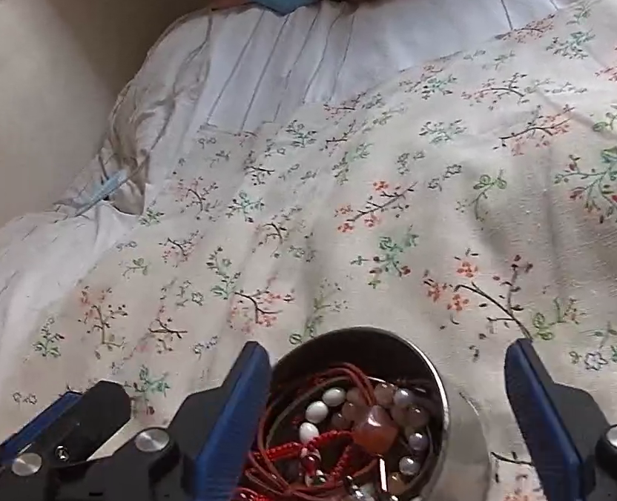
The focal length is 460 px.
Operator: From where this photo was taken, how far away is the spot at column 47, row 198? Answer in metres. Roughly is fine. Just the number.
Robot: 0.76
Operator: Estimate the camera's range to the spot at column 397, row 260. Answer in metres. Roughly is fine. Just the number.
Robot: 0.26
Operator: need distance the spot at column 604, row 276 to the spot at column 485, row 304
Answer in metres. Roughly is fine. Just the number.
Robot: 0.06
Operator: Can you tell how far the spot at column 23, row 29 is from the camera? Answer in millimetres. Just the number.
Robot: 730
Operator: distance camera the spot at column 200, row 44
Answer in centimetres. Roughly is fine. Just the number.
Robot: 73
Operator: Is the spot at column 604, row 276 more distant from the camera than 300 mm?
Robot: Nope.
